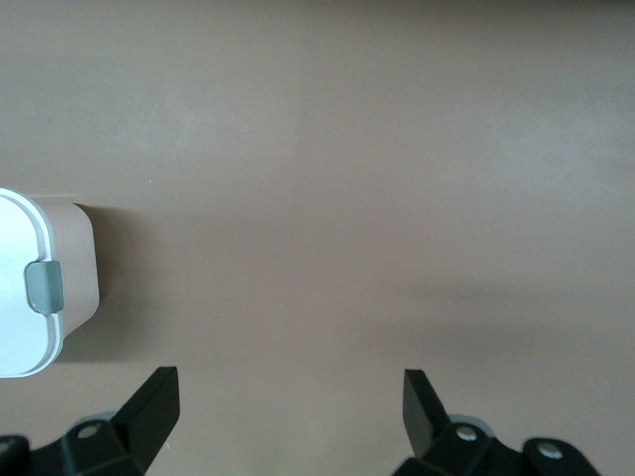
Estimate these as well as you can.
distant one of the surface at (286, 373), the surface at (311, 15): The surface at (286, 373)
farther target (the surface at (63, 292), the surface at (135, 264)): The surface at (135, 264)
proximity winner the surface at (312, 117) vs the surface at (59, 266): The surface at (59, 266)
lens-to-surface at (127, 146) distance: 0.583 m
